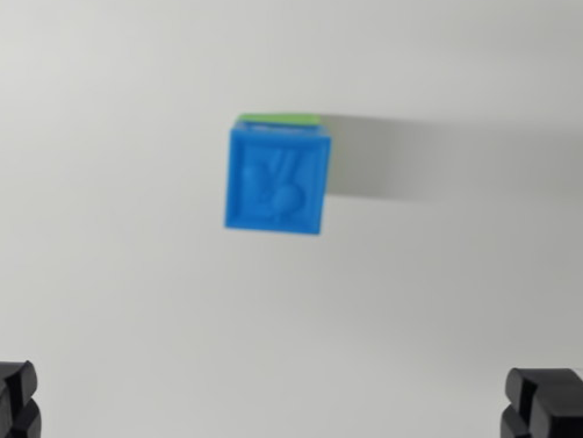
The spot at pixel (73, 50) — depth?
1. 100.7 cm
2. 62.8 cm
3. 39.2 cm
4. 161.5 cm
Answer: 3
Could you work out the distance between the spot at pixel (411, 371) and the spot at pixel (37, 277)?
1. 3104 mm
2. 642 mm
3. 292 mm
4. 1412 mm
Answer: 3
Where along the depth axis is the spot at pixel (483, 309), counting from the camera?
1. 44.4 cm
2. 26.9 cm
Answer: 1
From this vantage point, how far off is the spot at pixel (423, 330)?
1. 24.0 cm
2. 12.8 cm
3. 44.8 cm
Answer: 3
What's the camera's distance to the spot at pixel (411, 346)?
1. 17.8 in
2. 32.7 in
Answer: 1
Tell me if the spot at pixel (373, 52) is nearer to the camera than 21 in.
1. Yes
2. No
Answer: 1
